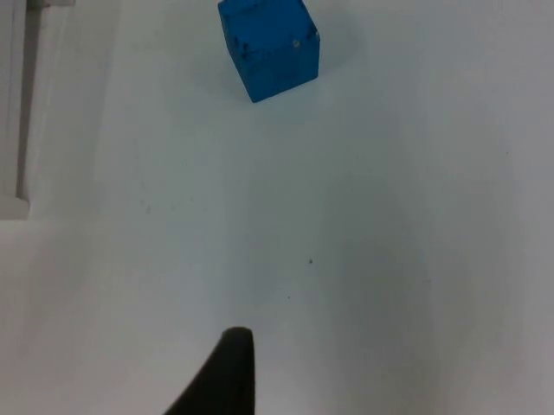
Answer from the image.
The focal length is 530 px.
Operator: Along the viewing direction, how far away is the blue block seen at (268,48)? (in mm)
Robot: 322
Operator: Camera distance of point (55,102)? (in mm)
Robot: 375
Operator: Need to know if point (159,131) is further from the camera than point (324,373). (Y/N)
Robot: Y.
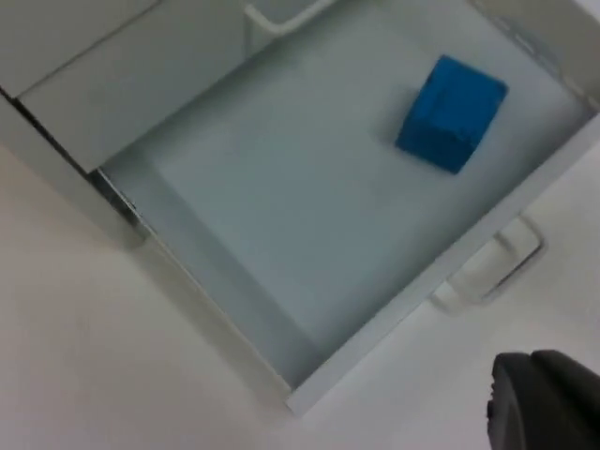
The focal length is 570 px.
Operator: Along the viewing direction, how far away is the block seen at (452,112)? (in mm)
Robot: 364
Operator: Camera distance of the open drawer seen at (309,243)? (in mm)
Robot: 402
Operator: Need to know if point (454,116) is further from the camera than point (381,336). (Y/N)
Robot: Y.
